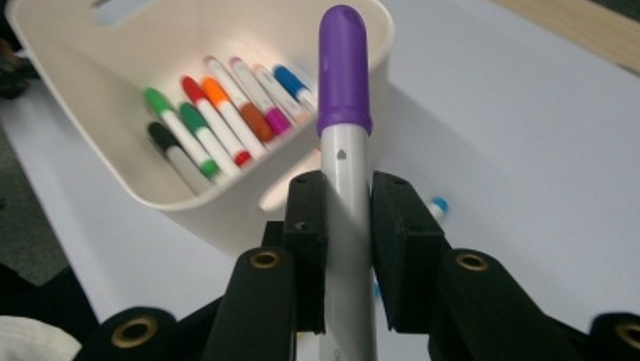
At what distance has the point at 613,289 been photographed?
10.71 inches

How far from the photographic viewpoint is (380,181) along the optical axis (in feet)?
0.32

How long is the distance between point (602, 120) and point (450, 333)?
357 millimetres

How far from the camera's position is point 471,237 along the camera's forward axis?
0.30m

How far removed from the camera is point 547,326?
54mm

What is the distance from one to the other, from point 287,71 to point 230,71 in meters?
0.07

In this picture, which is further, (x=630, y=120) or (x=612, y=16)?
(x=612, y=16)

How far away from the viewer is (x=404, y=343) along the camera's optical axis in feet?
0.86

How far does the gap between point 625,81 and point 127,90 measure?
1.578 ft

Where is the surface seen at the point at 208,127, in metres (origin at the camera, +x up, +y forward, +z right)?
(0.052, 0.354, -0.109)

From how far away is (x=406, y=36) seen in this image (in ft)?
1.31

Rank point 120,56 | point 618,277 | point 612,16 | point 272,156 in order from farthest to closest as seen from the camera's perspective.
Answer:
point 612,16, point 120,56, point 618,277, point 272,156

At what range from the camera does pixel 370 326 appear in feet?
0.29

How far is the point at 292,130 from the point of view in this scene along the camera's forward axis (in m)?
0.19

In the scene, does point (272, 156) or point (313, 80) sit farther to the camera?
point (313, 80)

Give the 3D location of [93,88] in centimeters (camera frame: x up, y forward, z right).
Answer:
(8.3, 32.1, -20.3)

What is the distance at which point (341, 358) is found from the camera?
8.5 centimetres

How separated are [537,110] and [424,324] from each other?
332mm

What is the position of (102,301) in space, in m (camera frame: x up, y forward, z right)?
(-0.104, 0.310, -0.187)

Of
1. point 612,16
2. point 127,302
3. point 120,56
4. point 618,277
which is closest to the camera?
point 618,277

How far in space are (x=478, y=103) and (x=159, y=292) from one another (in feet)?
1.10

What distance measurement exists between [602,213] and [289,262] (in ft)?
1.06
